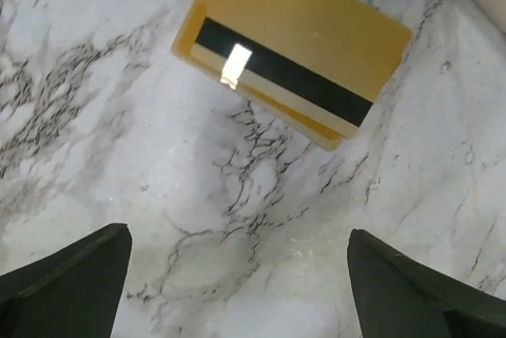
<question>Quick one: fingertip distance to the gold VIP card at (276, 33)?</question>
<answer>About 9.7 centimeters straight-line.</answer>
